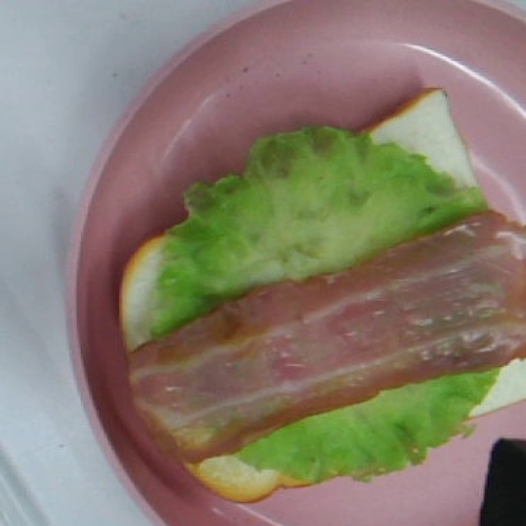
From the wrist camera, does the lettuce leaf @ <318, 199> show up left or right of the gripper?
right
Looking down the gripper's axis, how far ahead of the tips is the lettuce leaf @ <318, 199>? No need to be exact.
approx. 12 cm
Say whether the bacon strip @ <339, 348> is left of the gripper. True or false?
false
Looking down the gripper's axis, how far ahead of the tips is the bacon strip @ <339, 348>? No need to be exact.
approx. 9 cm
